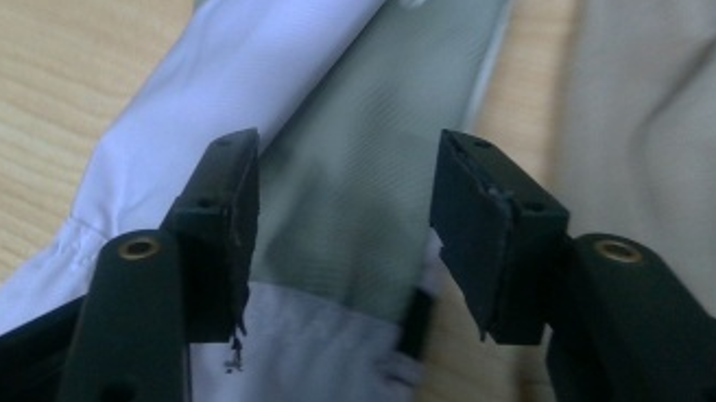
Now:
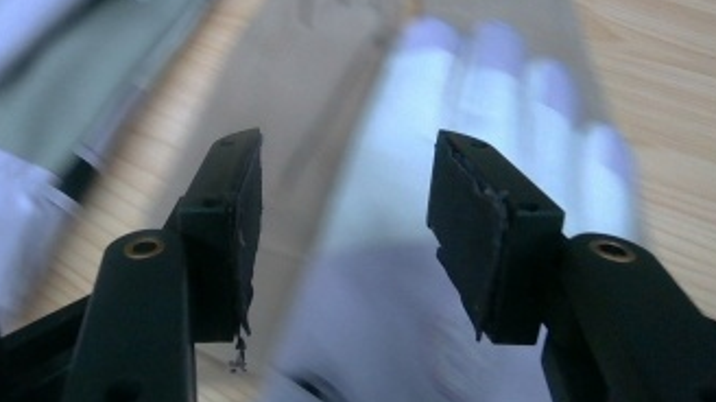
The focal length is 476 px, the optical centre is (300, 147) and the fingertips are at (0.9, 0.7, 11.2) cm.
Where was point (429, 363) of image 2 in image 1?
out of view
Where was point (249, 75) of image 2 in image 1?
[614, 110]
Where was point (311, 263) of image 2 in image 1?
out of view
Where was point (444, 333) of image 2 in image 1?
out of view
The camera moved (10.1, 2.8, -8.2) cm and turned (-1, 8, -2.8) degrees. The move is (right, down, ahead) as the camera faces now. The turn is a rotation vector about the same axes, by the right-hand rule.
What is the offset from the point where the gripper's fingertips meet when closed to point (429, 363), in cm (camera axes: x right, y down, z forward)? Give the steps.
In image 1: out of view, so can't triangulate
Depth ≈ 14.8 cm
Right of the camera = (x - centre x) · depth / focal length = (429 - 300) · 14.8 / 476 = 4.0 cm
Down from the camera = (y - centre y) · depth / focal length = (363 - 147) · 14.8 / 476 = 6.7 cm
From the fingertips = (right, down, depth) - fingertips = (4.0, 6.7, 14.8) - (0.9, 0.7, 11.2) = (3.1, 6.0, 3.6) cm
Between the fingers? no
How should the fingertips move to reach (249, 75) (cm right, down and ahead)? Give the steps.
In image 1: (614, 110)
Lens distortion: small
Without the rotation = (614, 110) rotated by (1, -8, 2.8) degrees = (528, 117)
Disparity in x = 528 - 249 = 279 px
Pixels from centre = 528 - 300 = 228 px
Depth = (focal length · move right - pixels from centre · move ahead) / disparity = (476 · 10.1 - 228 · (-8.2)) / 279 = (4807.6 - (-1869.6)) / 279 = 6677.2 / 279 = 23.9 cm
Right of the camera = (x - centre x) · depth / focal length = (249 - 300) · 23.9 / 476 = -2.6 cm
Down from the camera = (y - centre y) · depth / focal length = (75 - 147) · 23.9 / 476 = -3.6 cm
From the fingertips = (right, down, depth) - fingertips = (-2.6, -3.6, 23.9) - (0.9, 0.7, 11.2) = (-3.5, -4.3, 12.7) cm
Between the fingers? no
